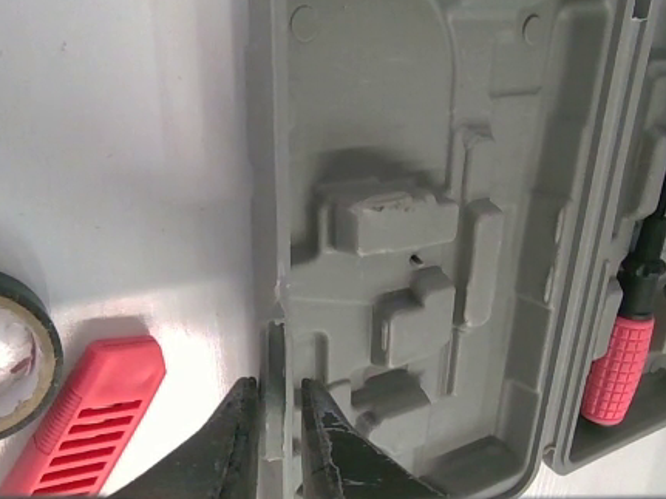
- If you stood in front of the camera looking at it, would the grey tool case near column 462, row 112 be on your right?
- no
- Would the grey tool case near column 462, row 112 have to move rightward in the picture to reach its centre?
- no
